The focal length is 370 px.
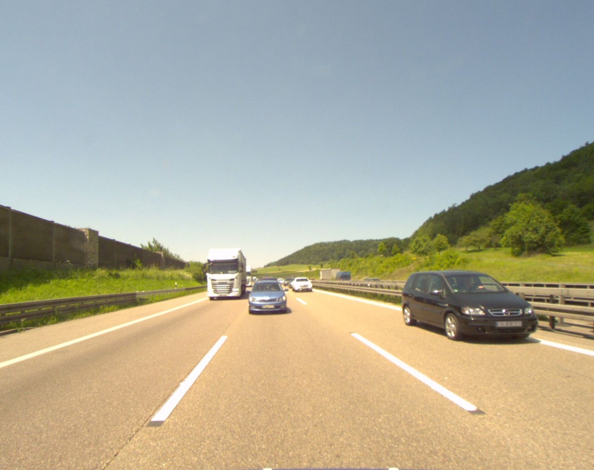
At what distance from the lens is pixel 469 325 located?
27.6 ft

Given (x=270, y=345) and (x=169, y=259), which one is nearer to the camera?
(x=270, y=345)

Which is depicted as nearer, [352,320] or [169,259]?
[352,320]

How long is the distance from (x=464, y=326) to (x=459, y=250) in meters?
68.9

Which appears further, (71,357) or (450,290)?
(450,290)

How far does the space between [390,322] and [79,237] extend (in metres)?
26.4

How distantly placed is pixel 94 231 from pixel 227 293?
13.6 meters

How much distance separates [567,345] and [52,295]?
2187cm

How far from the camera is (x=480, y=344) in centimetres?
870

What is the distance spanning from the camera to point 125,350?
28.1ft

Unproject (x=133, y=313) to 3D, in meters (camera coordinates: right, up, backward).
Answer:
(-8.52, -4.06, -18.37)

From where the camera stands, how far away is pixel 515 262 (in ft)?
174

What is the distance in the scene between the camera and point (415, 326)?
11.8m

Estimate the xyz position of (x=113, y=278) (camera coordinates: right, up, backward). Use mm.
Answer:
(-15773, -3731, -30452)

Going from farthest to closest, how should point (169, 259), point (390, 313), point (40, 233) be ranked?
1. point (169, 259)
2. point (40, 233)
3. point (390, 313)

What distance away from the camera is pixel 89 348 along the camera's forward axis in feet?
29.0

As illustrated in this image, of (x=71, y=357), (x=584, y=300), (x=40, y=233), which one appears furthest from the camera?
(x=40, y=233)

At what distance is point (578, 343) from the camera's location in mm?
8926

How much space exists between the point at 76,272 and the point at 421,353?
26.1 meters

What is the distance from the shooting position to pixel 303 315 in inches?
608

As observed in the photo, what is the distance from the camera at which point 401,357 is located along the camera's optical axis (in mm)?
7439

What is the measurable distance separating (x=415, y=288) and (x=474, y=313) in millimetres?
2553

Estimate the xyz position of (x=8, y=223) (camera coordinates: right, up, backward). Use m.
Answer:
(-16.18, 0.65, -19.88)
